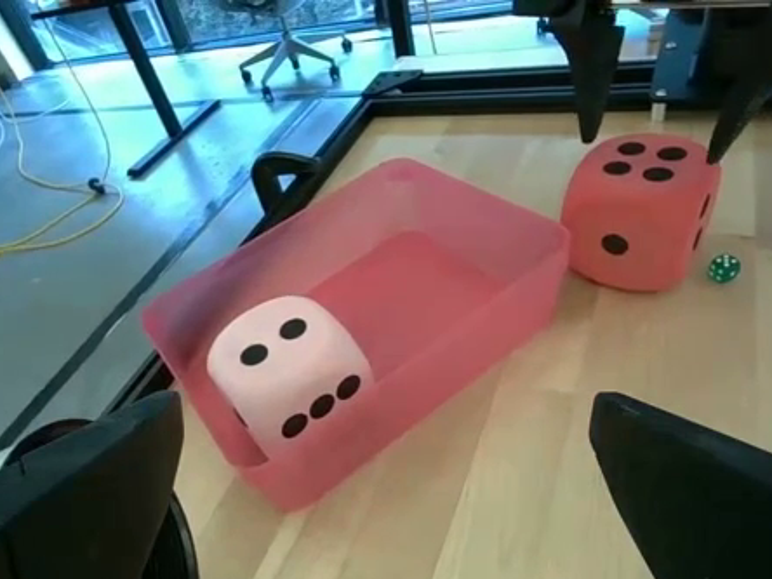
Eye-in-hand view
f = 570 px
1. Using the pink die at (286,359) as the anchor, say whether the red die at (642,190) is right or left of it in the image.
Right.
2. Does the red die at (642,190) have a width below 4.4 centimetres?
Nope.
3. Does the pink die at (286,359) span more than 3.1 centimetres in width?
Yep.
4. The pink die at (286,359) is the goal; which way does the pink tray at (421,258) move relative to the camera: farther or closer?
Closer.
